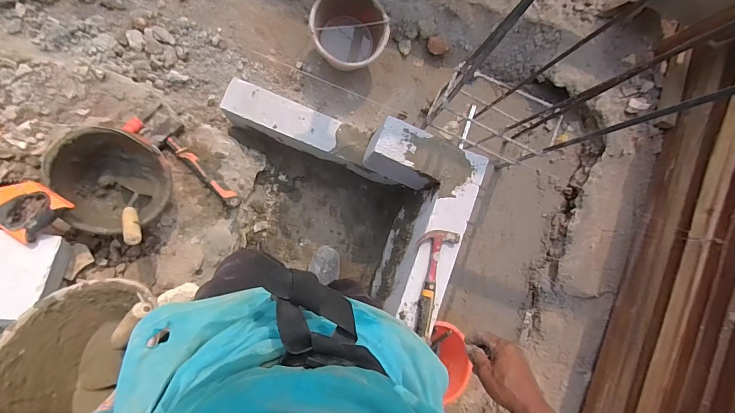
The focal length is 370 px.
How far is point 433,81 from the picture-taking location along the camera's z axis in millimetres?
1239

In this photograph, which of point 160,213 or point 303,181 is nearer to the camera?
point 160,213

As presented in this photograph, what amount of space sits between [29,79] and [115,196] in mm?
399

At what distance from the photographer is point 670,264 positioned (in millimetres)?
1024

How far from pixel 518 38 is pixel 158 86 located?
1132 mm

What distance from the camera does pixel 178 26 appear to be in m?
1.126

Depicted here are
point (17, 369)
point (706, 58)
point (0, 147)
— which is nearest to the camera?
point (17, 369)

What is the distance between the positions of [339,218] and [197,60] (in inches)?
25.99

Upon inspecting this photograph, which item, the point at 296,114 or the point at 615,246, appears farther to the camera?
the point at 615,246

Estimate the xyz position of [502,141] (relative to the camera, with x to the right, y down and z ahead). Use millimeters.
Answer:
(465, -224, 1271)

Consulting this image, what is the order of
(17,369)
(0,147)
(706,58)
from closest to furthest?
(17,369), (0,147), (706,58)

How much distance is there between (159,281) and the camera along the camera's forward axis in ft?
3.137

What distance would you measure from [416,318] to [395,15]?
0.941m

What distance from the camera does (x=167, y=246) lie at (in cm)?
96.7

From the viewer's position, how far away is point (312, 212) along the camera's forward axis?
120.5 centimetres

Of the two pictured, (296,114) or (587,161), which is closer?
(296,114)

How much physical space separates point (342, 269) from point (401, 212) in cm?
27.4

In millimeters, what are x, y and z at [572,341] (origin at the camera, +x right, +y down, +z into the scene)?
(662, 436, 1188)

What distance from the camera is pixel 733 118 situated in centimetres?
93.0

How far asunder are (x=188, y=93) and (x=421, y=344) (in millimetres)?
1041

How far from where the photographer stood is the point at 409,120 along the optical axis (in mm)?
1229

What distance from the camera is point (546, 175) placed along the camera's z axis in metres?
1.280

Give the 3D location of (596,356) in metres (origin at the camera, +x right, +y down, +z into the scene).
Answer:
(0.734, 0.480, 1.179)
